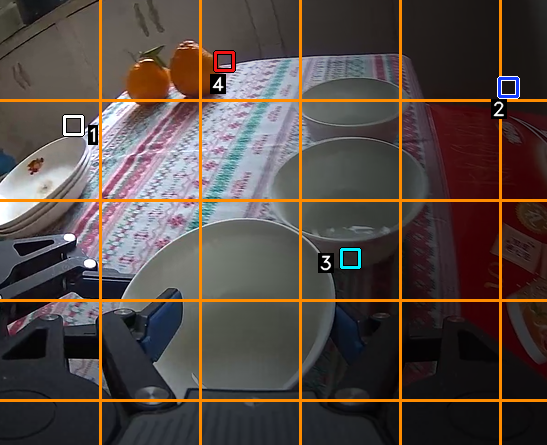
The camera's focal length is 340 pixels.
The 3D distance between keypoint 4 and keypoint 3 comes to 1108 mm.
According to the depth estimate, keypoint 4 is 1113 mm from the camera.
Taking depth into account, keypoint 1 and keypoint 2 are 1882 mm apart.
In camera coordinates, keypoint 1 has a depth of 1450 mm.
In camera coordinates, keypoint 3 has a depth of 206 mm.
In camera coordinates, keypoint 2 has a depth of 865 mm.
